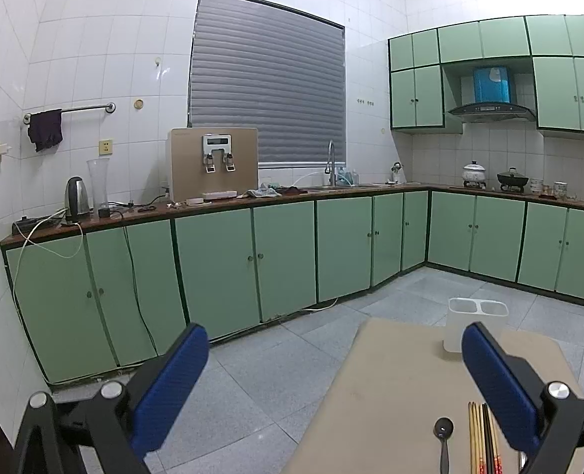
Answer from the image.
Would you say the holder seen at (x=456, y=327) sits under 150 centimetres away from the camera?
(A) Yes
(B) No
A
Between the chopsticks seen at (x=483, y=455) and pixel (x=201, y=382), how much farther out is the latter?
(A) 185.8 centimetres
(B) 98.9 centimetres
B
Camera-to-black spoon seen at (x=443, y=445) range?
(A) 82.2 centimetres
(B) 369.9 centimetres
(C) 174.4 centimetres
(D) 38.8 centimetres
D
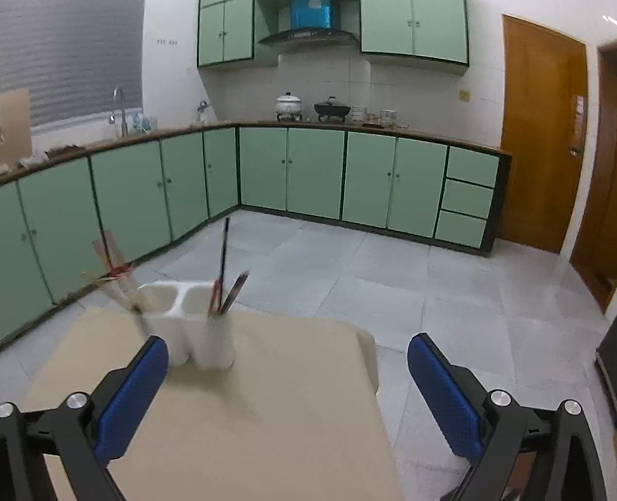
Would you say the white utensil holder seen at (x=191, y=329) sits under 82 centimetres away from the camera?
(A) Yes
(B) No
A
Between the worktop seen at (x=239, y=430) and pixel (x=282, y=141), how much farther out is the latter?
(A) 383.6 centimetres
(B) 94.2 centimetres
(C) 774.1 centimetres
(D) 190.1 centimetres
D
Camera-to-pixel (x=280, y=499) range?
(A) 15.8 centimetres
(B) 25.4 centimetres
(C) 40.9 centimetres
B
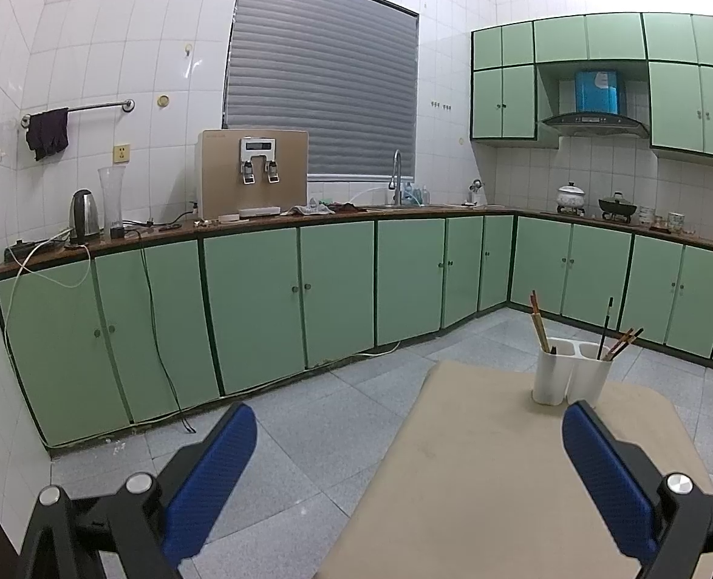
Would you say the utensil holder seen at (x=577, y=379) sits under 30 centimetres away from the camera?
(A) Yes
(B) No
B
Between pixel (x=105, y=240) and pixel (x=369, y=152), how much farther out is the latter?
(A) 57.5 centimetres
(B) 116.5 centimetres
B
Camera-to-pixel (x=615, y=84) range?
(A) 48.0 centimetres
(B) 96.6 centimetres
(C) 194.4 centimetres
C
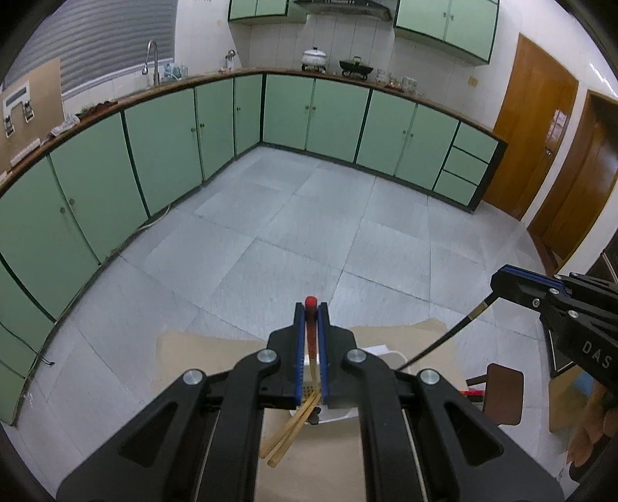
Would you say the cardboard-covered table seen at (x=201, y=351) sits under 80 centimetres away from the camera?
(A) No
(B) Yes
B
Between pixel (x=165, y=138) and pixel (x=463, y=156), how much farther out is the latter?
(A) 70.8 centimetres
(B) 46.3 centimetres
B
Camera-to-pixel (x=481, y=147) range?
(A) 245.7 centimetres
(B) 139.7 centimetres
B
